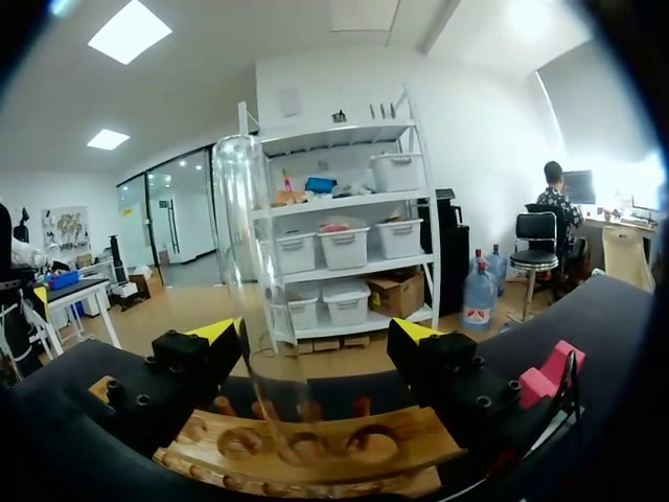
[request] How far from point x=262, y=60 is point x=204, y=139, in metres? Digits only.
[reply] 1.888
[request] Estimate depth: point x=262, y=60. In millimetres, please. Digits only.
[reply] 1566
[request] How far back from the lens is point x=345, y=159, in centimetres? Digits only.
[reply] 170.4
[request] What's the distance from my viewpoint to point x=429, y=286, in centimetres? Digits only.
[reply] 145.8
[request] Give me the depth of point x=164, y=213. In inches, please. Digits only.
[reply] 134.1
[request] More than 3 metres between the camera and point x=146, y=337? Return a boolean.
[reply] False
